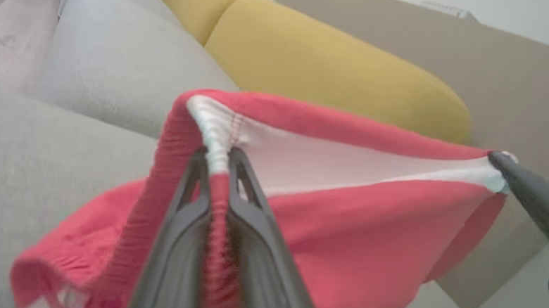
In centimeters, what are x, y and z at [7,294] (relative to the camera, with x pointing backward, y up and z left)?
(-16.3, -7.5, 13.9)

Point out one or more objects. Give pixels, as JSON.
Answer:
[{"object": "garment", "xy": [364, 242]}]

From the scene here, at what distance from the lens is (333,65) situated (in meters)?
0.961

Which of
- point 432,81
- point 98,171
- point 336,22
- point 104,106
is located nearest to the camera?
point 98,171

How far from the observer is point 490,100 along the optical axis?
941 mm

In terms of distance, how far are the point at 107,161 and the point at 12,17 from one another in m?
1.599

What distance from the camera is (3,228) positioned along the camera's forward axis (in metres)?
0.188

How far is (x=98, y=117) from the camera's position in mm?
518

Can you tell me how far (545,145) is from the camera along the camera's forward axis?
82.4cm

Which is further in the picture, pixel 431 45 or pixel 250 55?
pixel 250 55

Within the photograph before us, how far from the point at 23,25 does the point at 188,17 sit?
2.722 ft

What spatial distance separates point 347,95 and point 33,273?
0.810 meters

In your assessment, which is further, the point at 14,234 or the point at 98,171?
the point at 98,171

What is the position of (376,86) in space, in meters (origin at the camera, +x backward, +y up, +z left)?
(-0.853, 0.162, -0.237)

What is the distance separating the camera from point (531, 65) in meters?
0.891

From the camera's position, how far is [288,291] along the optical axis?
65 mm

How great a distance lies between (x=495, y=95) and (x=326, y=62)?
1.368 ft

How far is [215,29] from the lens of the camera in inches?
63.11
